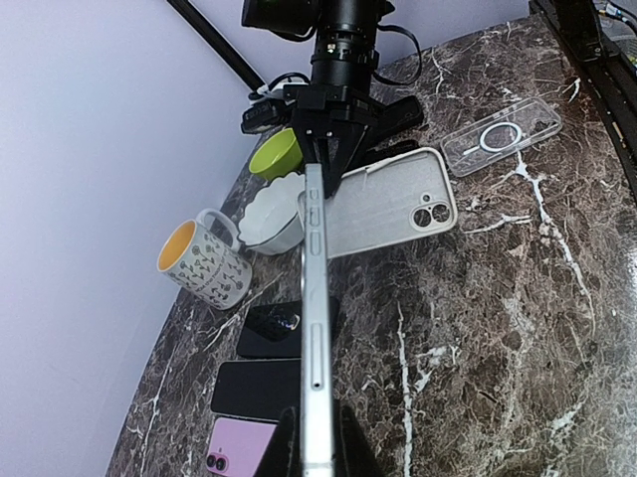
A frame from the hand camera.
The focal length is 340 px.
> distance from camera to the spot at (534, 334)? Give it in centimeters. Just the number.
22.2
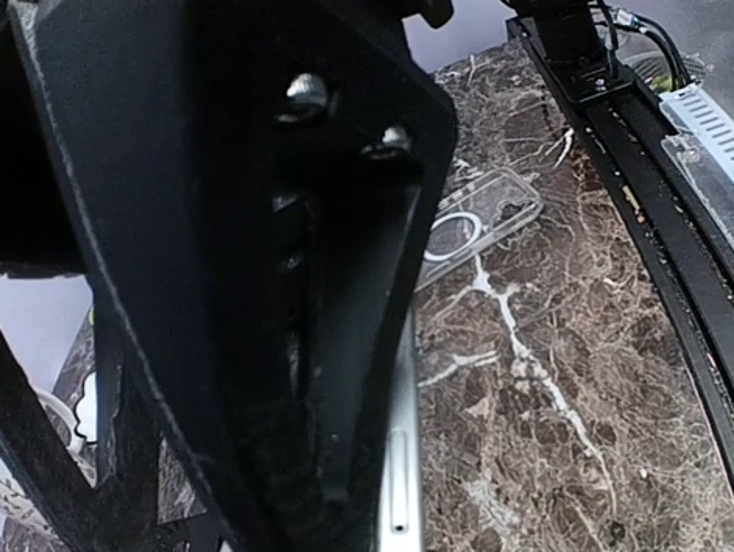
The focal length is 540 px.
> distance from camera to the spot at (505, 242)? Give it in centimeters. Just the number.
39.4
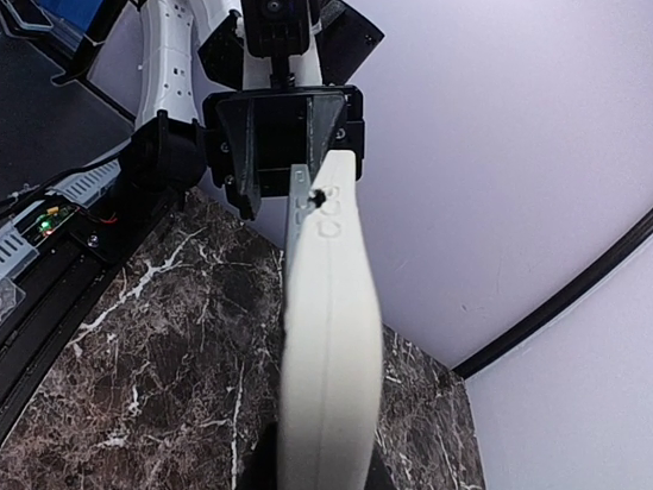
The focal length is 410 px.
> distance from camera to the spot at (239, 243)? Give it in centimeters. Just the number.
62.0
